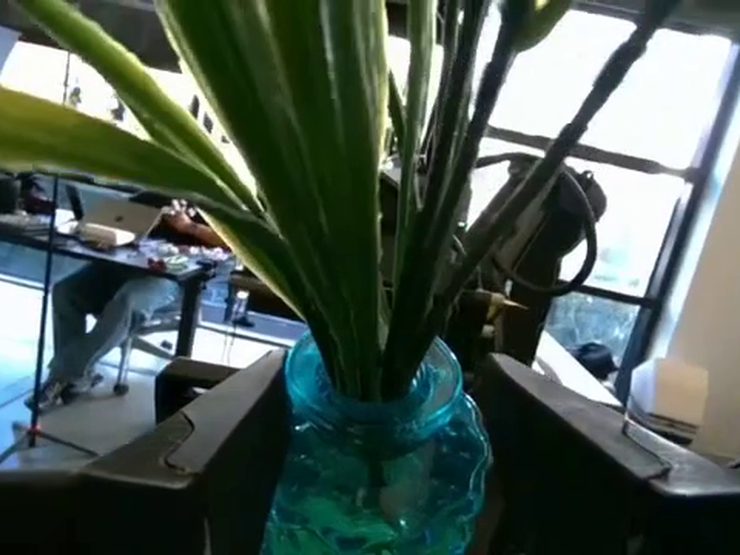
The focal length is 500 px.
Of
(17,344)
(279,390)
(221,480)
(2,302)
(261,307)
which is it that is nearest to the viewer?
(221,480)

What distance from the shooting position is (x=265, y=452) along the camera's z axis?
80 millimetres

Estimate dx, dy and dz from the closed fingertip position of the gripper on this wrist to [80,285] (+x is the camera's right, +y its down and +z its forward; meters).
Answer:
(-1.320, 0.018, 2.086)

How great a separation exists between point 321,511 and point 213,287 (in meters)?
2.22

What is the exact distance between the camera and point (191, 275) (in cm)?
188.3

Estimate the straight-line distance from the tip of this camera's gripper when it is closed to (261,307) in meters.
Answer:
0.88

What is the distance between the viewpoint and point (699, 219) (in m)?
3.05

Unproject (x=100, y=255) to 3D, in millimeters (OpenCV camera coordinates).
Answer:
(-969, -80, 1743)

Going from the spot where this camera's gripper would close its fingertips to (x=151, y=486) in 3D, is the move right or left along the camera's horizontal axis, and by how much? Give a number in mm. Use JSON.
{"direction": "left", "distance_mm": 25}

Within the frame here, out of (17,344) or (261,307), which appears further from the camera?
(17,344)

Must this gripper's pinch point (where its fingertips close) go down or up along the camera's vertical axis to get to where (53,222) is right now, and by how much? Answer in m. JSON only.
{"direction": "up", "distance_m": 0.240}

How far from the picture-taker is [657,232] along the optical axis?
3.25 m

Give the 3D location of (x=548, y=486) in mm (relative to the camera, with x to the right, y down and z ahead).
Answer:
(28, 33, 79)

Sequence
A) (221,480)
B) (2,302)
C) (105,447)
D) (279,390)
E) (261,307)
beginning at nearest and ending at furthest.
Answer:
(221,480) → (279,390) → (261,307) → (105,447) → (2,302)

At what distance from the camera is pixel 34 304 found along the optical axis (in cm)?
303.5

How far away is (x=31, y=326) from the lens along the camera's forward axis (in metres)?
2.75

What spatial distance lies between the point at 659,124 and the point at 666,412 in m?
1.72

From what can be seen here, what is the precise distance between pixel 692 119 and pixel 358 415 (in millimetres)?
3708

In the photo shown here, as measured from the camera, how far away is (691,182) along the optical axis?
10.281 ft

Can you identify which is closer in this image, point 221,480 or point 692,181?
point 221,480

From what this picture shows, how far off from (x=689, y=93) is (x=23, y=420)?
388.5cm

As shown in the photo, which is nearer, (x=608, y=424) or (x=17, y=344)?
(x=608, y=424)

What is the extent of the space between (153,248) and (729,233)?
3074mm

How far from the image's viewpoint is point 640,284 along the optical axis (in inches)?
130.40

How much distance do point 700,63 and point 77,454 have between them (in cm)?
381.3

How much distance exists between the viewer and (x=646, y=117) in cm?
312.4

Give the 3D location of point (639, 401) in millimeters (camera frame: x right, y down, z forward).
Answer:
(1610, 746, 3051)
